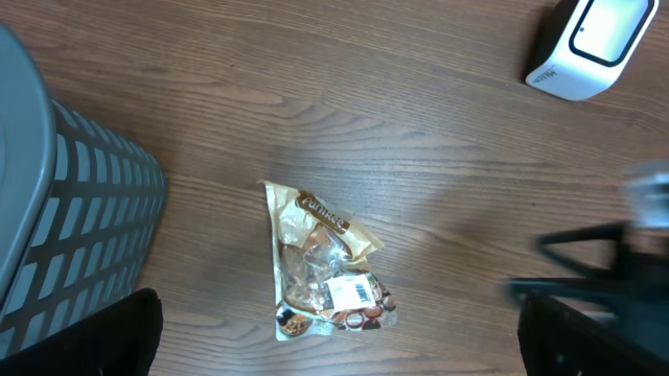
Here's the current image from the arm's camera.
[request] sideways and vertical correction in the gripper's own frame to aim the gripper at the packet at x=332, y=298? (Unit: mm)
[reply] Left by 4 millimetres, down by 238 millimetres.
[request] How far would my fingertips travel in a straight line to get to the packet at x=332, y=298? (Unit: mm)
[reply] Approximately 346 millimetres.
